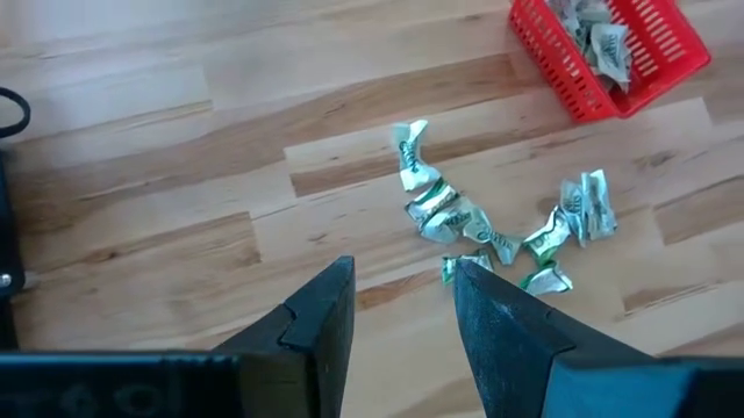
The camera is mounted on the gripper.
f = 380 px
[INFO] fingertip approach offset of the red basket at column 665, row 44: 11 inches.
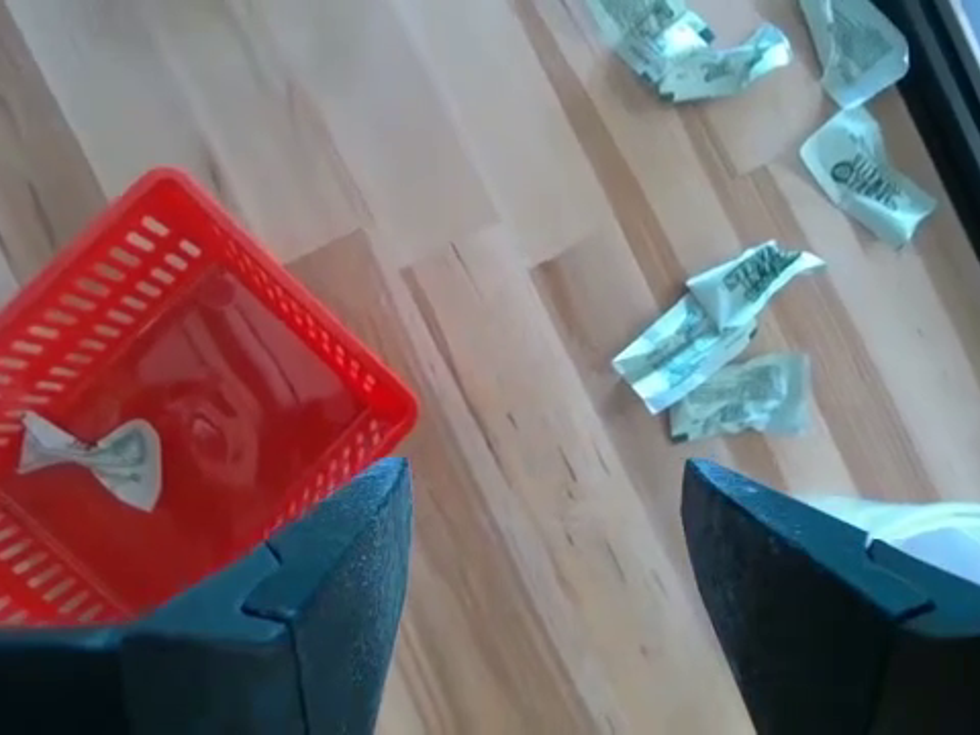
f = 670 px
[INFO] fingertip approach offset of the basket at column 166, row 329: 6 inches.
